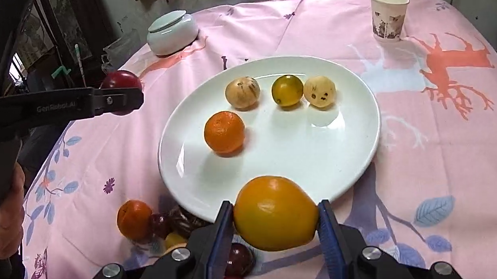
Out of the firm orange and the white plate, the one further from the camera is the white plate.
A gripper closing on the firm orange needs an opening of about 39 mm.
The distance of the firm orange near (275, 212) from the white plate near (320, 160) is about 156 mm.
